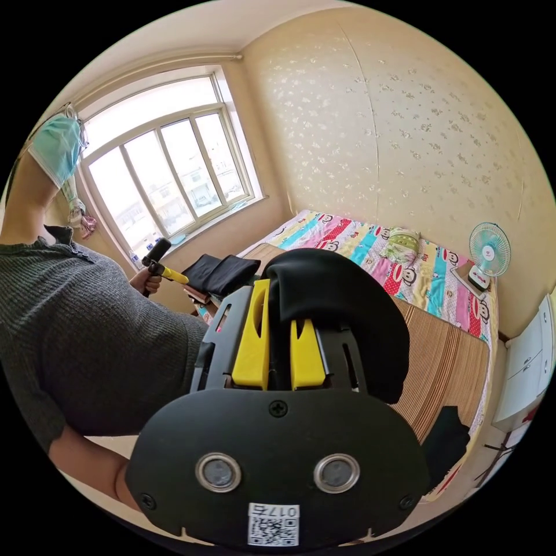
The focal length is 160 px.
Question: How far is pixel (186, 231) from me, looking through this camera?
Answer: The camera is separated from pixel (186, 231) by 2.32 m.

Question: How far is pixel (150, 177) from me, looking through this camera?
Answer: From the viewpoint of this photo, pixel (150, 177) is 1.69 m away.

Question: How far is pixel (206, 154) located from pixel (150, 177)?
Answer: The estimated distance from pixel (150, 177) to pixel (206, 154) is 0.99 m.

Question: Determine the distance from pixel (269, 250) to pixel (186, 231).
Answer: The real-world distance between pixel (269, 250) and pixel (186, 231) is approximately 1.42 m.

Question: Calculate the distance from pixel (318, 192) to pixel (271, 198).
Answer: The distance from pixel (318, 192) to pixel (271, 198) is 0.95 m.

